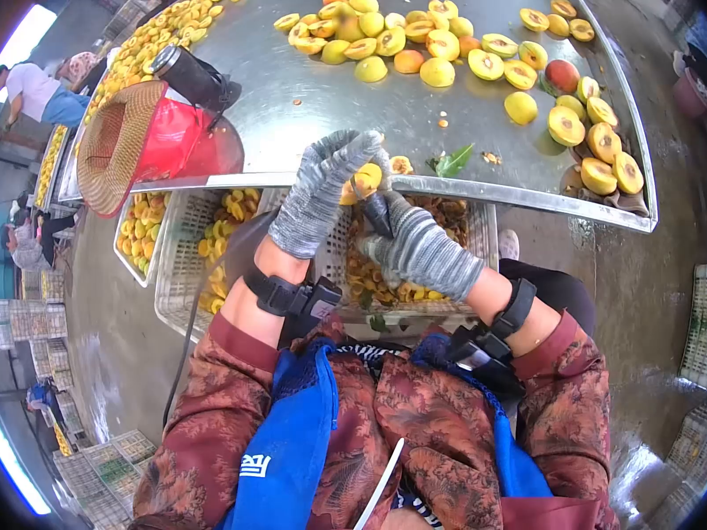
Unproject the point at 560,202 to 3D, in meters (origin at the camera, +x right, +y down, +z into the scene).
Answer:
(0.264, -0.078, 0.267)

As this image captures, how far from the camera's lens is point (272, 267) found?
240 mm

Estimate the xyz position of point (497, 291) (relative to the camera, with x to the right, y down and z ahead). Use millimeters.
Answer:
(128, 25, 217)

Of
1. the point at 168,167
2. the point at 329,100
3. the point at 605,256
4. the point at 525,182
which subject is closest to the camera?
the point at 525,182

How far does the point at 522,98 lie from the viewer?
0.984 feet

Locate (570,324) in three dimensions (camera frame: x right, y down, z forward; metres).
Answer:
(0.222, 0.064, 0.210)

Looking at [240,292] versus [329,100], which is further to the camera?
[329,100]

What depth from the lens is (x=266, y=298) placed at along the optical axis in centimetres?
24.4

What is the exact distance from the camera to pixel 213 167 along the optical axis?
1.520ft

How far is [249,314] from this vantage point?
24.3 centimetres

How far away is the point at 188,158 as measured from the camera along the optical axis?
1.607 feet

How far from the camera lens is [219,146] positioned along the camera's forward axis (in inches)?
18.33

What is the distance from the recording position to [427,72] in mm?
342

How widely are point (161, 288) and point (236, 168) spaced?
0.49 metres

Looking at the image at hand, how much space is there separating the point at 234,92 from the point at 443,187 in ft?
1.61

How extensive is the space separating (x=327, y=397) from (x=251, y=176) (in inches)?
13.84

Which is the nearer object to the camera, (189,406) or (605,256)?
(189,406)

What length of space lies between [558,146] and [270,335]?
47.8 centimetres

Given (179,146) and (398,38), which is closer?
(398,38)

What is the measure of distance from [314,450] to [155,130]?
0.56m

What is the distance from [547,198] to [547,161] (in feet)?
0.31

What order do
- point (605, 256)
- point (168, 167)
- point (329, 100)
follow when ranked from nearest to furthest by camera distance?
point (329, 100) < point (168, 167) < point (605, 256)

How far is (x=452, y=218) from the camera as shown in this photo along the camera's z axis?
691 millimetres
